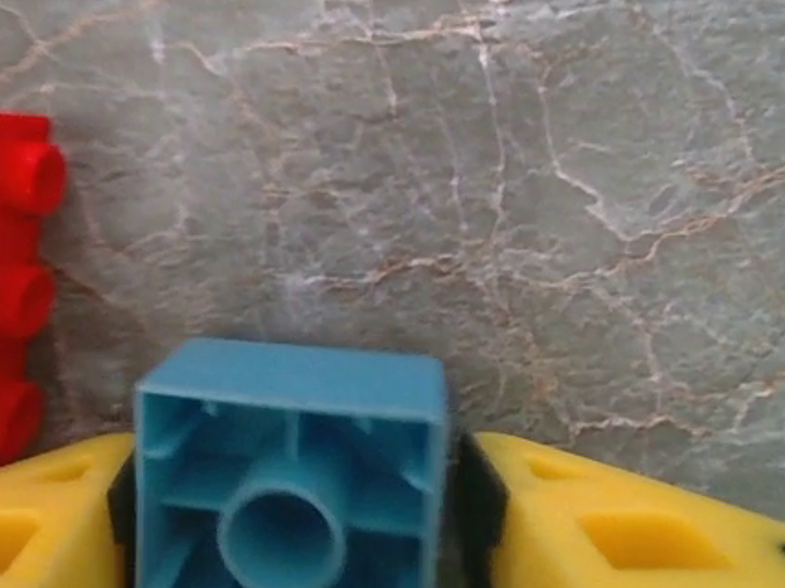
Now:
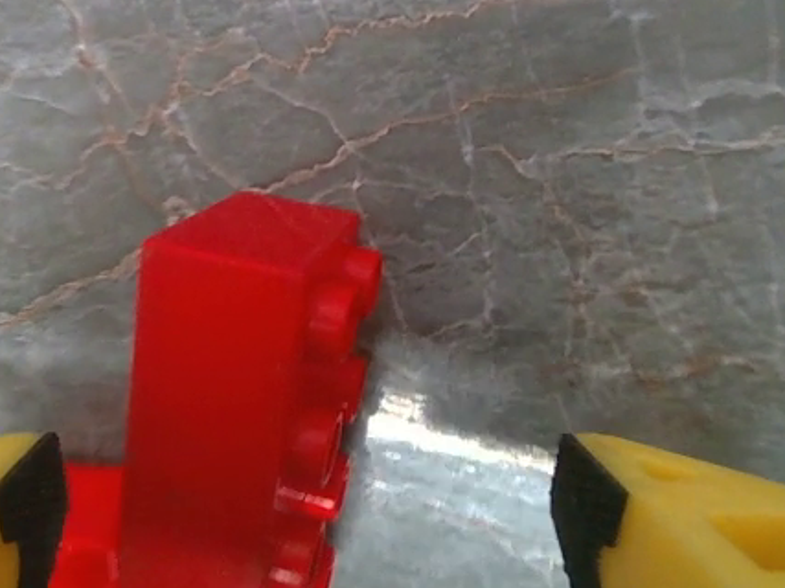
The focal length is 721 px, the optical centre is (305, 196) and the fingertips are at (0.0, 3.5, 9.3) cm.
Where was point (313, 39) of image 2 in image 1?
out of view
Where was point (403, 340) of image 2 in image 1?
[97, 258]
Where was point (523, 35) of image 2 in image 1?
out of view
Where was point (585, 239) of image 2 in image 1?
[274, 138]
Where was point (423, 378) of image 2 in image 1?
[119, 300]
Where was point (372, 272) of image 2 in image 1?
[36, 163]
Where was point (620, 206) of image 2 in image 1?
[305, 102]
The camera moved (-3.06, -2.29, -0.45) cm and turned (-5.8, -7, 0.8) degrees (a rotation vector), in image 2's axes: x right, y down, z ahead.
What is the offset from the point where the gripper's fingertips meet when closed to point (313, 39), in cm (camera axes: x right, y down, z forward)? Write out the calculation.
In image 1: out of view, so can't triangulate
Depth ≈ 10.2 cm
Right of the camera = (x - centre x) × depth / focal length = (313 - 305) × 10.2 / 721 = 0.1 cm
Down from the camera = (y - centre y) × depth / focal length = (39 - 196) × 10.2 / 721 = -2.2 cm
Offset = (right, down, depth) - fingertips = (0.1, -2.2, 10.2) - (0.0, 3.5, 9.3) = (0.1, -5.7, 0.9) cm
Is that point where the fingertips would close? no
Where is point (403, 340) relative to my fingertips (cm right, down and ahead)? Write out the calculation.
In image 1: (97, 258)
Lens distortion: small
With the camera's turn undone = (97, 258) rotated by (5.8, 7, -0.8) degrees = (191, 186)
Disparity in x = 191 - 403 = -212 px
Pixels from centre = 191 - 305 = -114 px
Depth = (focal length × move right - pixels from centre × move ahead) / disparity = (721 × (-3.06) - (-114) × (-0.45)) / (-212) = (-2206.26 - 51.3) / (-212) = -2257.56 / (-212) = 10.6 cm
Right of the camera = (x - centre x) × depth / focal length = (403 - 305) × 10.6 / 721 = 1.4 cm
Down from the camera = (y - centre y) × depth / focal length = (340 - 196) × 10.6 / 721 = 2.1 cm
Offset = (right, down, depth) - fingertips = (1.4, 2.1, 10.6) - (0.0, 3.5, 9.3) = (1.4, -1.4, 1.3) cm
Is that point where the fingertips would close? no
